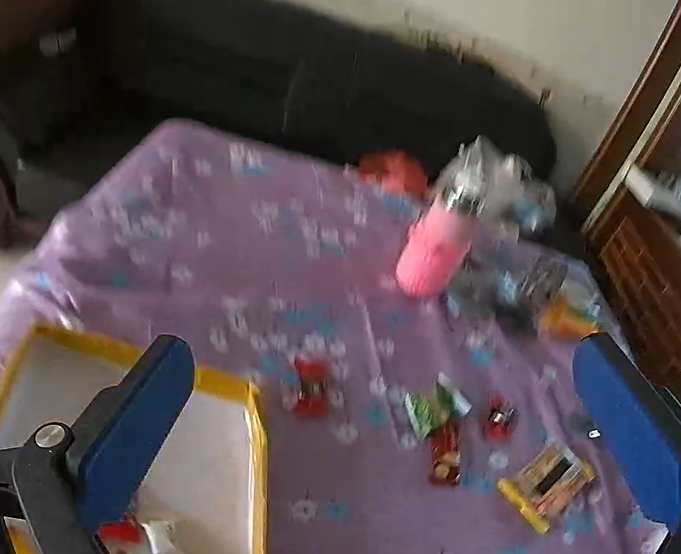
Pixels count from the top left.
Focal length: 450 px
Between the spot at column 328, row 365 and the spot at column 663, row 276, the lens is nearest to the spot at column 328, row 365.
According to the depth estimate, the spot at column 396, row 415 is 45.9 centimetres from the camera.
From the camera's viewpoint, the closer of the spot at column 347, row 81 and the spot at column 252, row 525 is the spot at column 252, row 525.
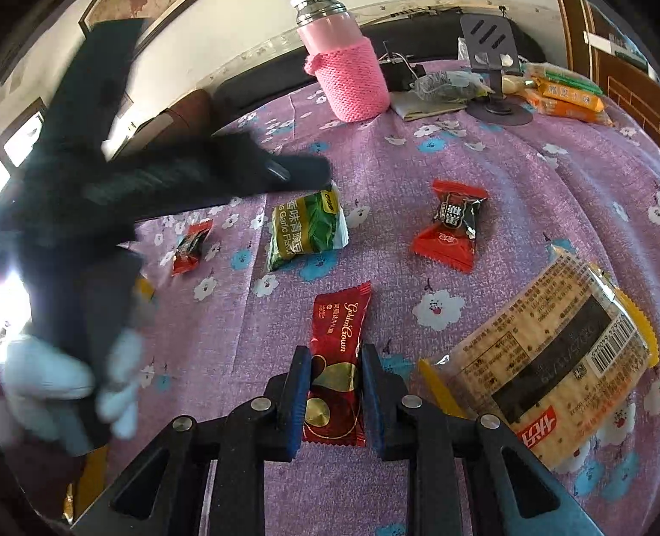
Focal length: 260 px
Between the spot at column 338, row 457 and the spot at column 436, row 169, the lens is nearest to the spot at column 338, row 457.
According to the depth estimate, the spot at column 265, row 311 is 16.6 centimetres from the camera.
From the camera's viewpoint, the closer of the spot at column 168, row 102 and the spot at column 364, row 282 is the spot at column 364, row 282.
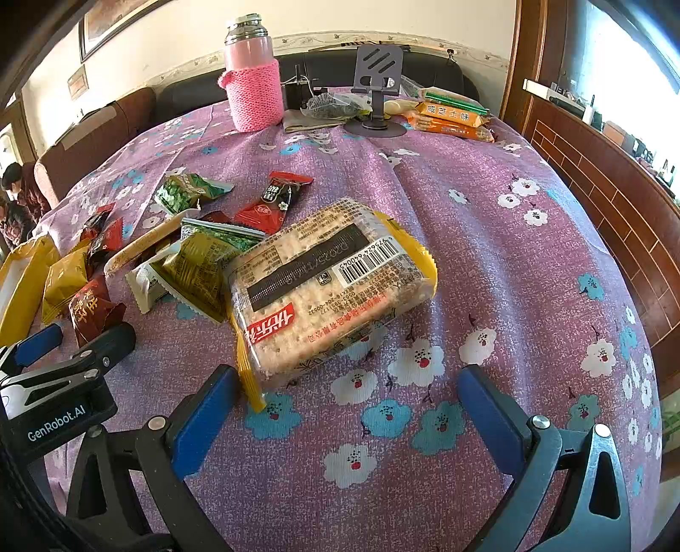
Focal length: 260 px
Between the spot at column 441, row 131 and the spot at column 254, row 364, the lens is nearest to the spot at column 254, row 364.
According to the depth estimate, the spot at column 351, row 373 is 11.2 centimetres from the camera.
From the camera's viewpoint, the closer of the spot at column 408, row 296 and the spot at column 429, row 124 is the spot at column 408, row 296.
